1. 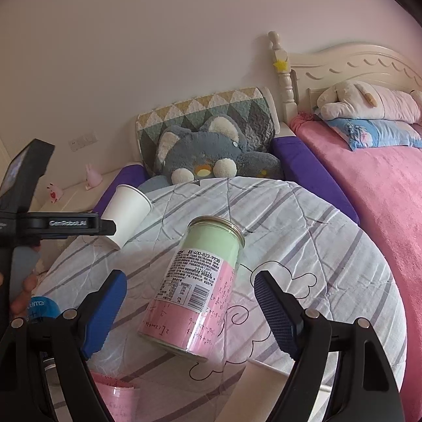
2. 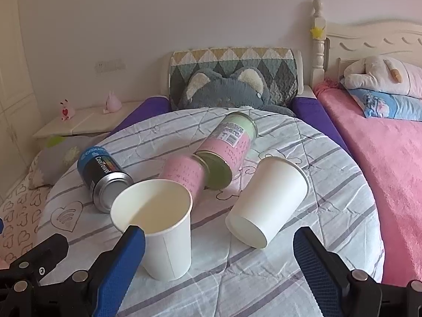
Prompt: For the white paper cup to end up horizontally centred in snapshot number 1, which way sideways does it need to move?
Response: right

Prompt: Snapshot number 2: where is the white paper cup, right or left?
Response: right

